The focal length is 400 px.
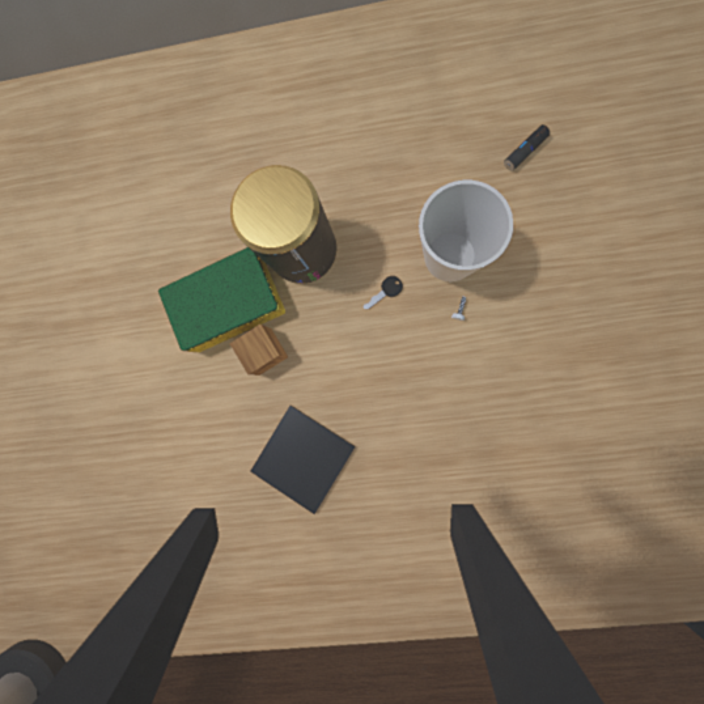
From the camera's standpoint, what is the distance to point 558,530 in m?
0.384

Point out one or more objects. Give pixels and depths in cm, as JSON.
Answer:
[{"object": "can", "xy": [284, 223], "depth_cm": 31.7}, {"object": "battery", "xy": [526, 148], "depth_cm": 39.7}, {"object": "key", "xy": [386, 289], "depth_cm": 41.3}, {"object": "block", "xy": [258, 350], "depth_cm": 38.9}, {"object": "sponge", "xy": [220, 301], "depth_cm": 39.8}, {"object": "tile", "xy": [302, 459], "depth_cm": 40.8}]

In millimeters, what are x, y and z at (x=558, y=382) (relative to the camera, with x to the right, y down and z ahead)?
(203, 30, 393)

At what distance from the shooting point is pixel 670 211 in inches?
15.46

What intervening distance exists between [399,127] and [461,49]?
0.106 metres

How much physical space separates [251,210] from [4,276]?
0.352 m

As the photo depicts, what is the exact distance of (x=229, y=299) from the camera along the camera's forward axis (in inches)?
15.64

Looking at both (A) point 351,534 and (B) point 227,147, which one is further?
(B) point 227,147

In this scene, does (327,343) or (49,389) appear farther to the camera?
(49,389)

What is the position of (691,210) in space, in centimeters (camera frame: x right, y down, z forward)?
(33.3, -13.9, 39.1)

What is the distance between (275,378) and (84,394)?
0.217 m

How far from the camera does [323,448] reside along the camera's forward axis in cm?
40.6

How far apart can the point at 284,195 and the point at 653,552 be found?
1.519ft

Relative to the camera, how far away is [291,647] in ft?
1.320

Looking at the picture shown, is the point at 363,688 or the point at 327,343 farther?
the point at 363,688

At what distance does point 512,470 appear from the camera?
392 millimetres

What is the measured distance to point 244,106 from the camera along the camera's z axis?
17.57 inches

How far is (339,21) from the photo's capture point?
0.441m
